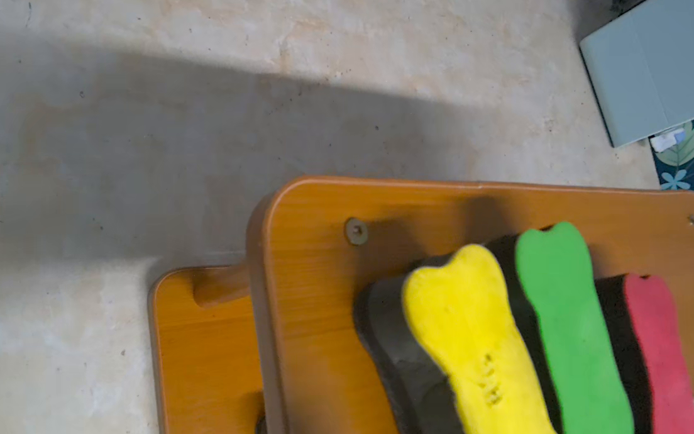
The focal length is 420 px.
The distance between the lens and the spot at <214, 150> is 27 centimeters.
distance from the spot at <683, 395> to the spot at <599, 344> is roughly 5 centimeters
The range from the camera to the spot at <584, 31> is 65 centimeters.
In terms of distance to the camera, between the spot at <204, 201> and the spot at <446, 336> the larger belongs to the spot at <204, 201>.
The spot at <599, 344> sits 15 centimeters from the camera.
Depth-wise, of the spot at <683, 395> and the spot at <192, 207>, the nearer is the spot at <683, 395>.
